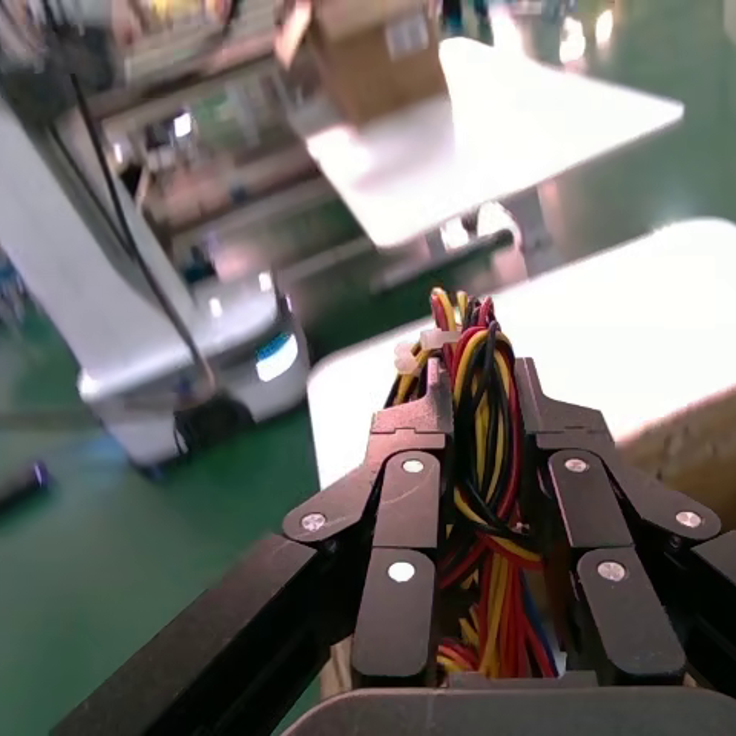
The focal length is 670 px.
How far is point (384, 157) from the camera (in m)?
1.431
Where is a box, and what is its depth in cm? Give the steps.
Position in the image: (365, 42)
Edge pixels: (279, 62), (439, 62)
Apparent size = 439 - 279 = 160 px
True size ≈ 38.3 cm
Depth = focal length · true size / apparent size = 670 · 38.3 / 160 = 160.4 cm
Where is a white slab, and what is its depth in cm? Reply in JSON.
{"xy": [649, 325], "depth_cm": 73.6}
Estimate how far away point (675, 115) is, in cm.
116.0
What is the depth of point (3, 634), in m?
1.631
